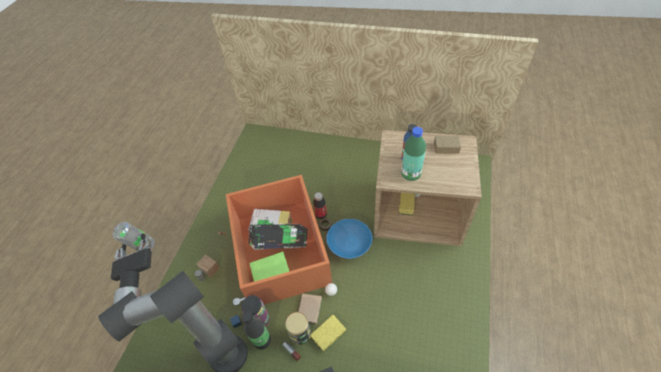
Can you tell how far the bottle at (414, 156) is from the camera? About 1.23m.
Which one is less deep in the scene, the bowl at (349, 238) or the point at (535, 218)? The bowl at (349, 238).
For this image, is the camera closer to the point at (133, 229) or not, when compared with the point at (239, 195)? Yes.
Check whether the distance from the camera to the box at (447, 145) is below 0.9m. No.
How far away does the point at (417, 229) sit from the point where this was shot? About 1.57m.
